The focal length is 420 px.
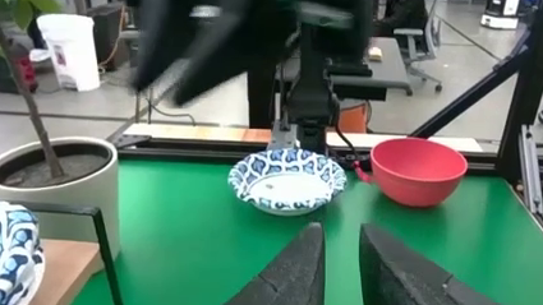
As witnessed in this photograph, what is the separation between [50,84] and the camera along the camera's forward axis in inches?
156.01

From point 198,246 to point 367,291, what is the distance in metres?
0.505

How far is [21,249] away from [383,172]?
501 millimetres

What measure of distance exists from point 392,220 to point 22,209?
0.498 m

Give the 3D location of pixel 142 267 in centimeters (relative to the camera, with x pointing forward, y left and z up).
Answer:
(53.8, 16.4, -14.8)

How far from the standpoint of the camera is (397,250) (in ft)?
0.277

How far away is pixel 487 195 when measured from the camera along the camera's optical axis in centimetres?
69.1

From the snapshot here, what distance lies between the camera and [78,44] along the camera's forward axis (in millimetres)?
3765

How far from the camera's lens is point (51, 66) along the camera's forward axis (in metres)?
4.062

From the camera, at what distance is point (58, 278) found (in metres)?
0.306

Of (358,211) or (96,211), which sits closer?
(96,211)

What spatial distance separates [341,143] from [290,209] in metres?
0.303

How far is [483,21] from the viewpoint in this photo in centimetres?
489.2

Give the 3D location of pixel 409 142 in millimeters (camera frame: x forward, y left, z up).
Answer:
(725, -248, 18)

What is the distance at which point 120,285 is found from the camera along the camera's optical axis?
0.510 m

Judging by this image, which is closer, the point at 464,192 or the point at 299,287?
the point at 299,287

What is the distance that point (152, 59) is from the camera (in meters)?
0.236

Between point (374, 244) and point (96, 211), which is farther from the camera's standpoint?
point (96, 211)

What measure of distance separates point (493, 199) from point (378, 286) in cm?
70.1

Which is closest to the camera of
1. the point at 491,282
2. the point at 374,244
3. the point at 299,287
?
the point at 299,287

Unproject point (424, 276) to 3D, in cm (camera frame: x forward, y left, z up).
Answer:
(7.2, -2.8, -2.2)

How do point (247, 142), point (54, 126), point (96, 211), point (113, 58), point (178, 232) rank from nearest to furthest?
1. point (96, 211)
2. point (178, 232)
3. point (247, 142)
4. point (54, 126)
5. point (113, 58)

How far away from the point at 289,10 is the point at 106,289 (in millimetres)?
418
